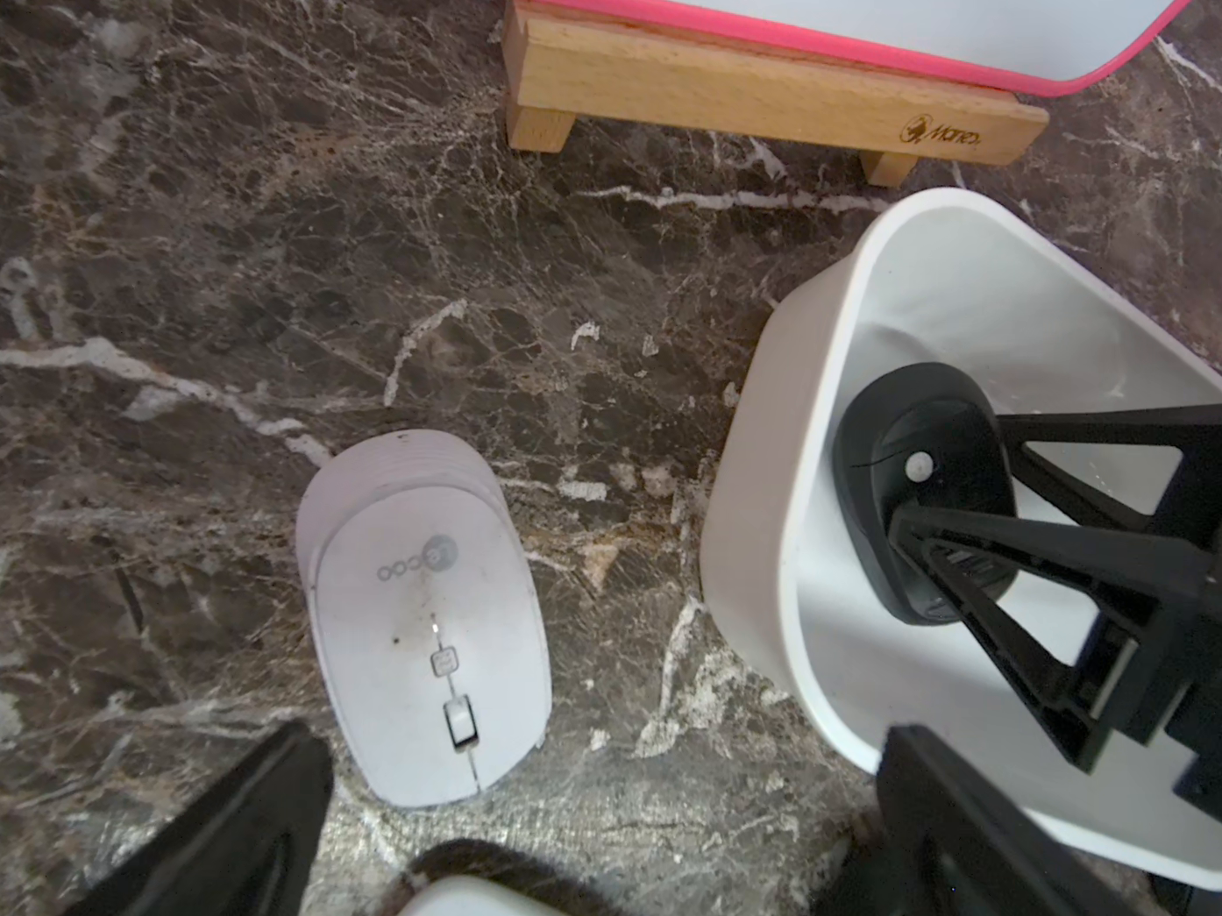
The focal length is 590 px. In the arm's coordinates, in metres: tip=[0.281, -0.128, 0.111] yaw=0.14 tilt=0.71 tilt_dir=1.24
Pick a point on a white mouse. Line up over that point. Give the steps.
White mouse: pixel (426, 626)
Spot straight below the gripper: (507, 656)
Error right in the image ≈ -0.023 m
Error up in the image ≈ 0.010 m
Image right, in the arm's axes = (cos(yaw), sin(yaw)) = (cos(0.14), sin(0.14)) = (0.990, 0.140)
Image up, in the arm's axes = (-sin(yaw), cos(yaw)) = (-0.140, 0.990)
Move = error right × image right + error up × image up = -0.023 × (0.990, 0.140) + 0.010 × (-0.140, 0.990) = (-0.024, 0.007) m
Target = tip + move = (0.281, -0.128) + (-0.024, 0.007) = (0.257, -0.121) m
Distance to move = √((-0.024)² + 0.007²) = 0.025 m
Lined up already (within 0.02 m)? 0.025 ≥ 0.02, so no
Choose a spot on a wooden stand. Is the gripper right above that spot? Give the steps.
Wooden stand: pixel (763, 94)
Spot straight below the gripper: (507, 656)
Error right in the image ≈ 0.063 m
Error up in the image ≈ 0.150 m
Image right, in the arm's axes = (cos(yaw), sin(yaw)) = (cos(0.14), sin(0.14)) = (0.990, 0.140)
Image up, in the arm's axes = (-sin(yaw), cos(yaw)) = (-0.140, 0.990)
Move = error right × image right + error up × image up = 0.063 × (0.990, 0.140) + 0.150 × (-0.140, 0.990) = (0.041, 0.157) m
Target = tip + move = (0.281, -0.128) + (0.041, 0.157) = (0.322, 0.029) m
Distance to move = √(0.041² + 0.157²) = 0.162 m
Lined up (within 0.02 m)? 0.162 ≥ 0.02, so no
